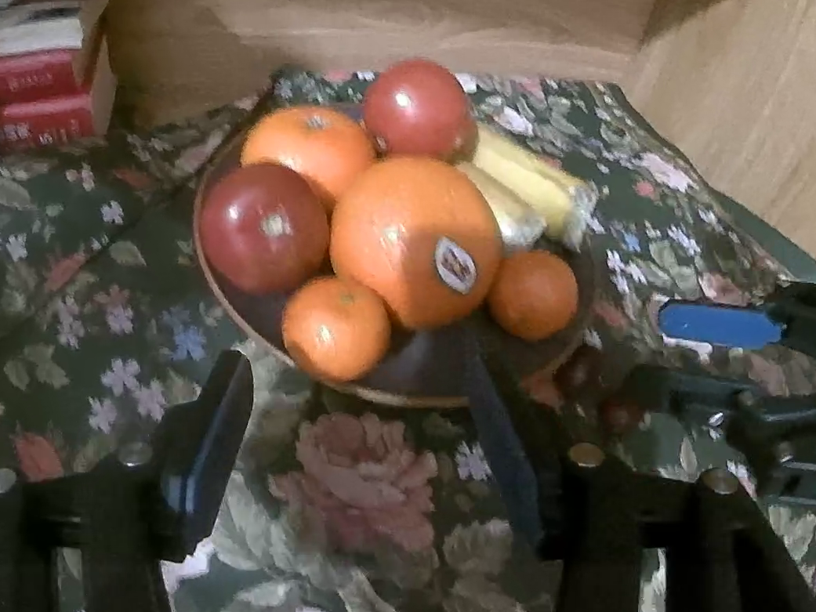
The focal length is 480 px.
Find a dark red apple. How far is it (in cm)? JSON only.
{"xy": [264, 222], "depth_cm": 16.2}
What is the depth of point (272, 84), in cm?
31.5
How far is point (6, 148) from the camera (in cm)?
21.6
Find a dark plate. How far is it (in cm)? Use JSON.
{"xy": [421, 370], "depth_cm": 17.2}
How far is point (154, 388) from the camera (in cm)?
16.1
